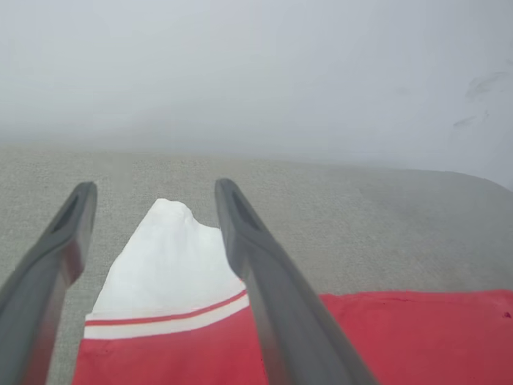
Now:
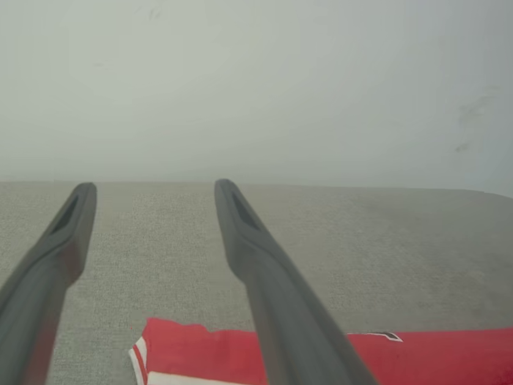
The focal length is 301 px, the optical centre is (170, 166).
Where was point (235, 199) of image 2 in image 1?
on the gripper
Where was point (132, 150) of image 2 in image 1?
[104, 104]
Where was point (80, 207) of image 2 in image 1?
on the gripper
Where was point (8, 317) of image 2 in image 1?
on the gripper
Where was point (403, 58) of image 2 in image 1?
[435, 19]
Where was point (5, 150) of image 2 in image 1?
out of view
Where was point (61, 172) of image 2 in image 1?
[15, 126]
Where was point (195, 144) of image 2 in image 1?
[182, 101]
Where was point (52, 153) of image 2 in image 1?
[2, 102]
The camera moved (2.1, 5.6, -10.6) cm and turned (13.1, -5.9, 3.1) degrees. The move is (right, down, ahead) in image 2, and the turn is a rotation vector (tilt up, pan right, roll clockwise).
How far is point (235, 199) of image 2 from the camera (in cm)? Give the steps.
In image 1: it moves with the camera, so can't triangulate
Estimated depth ≈ 9.3 cm
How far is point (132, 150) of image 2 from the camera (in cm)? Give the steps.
In image 1: (104, 104)
Lens distortion: small
Without the rotation = (104, 104) rotated by (-13.1, 5.9, -3.1) degrees = (136, 177)
Parallax in y = 177 − 150 = 27 px
Pixels from centre = 177 − 166 = 11 px
Depth = (focal length × move down − pixels from centre × move ahead) / parallax = (301 × 5.6 − 11 × (-10.6)) / 27 = (1685.6 − (-116.6)) / 27 = 1802.2 / 27 = 66.7 cm
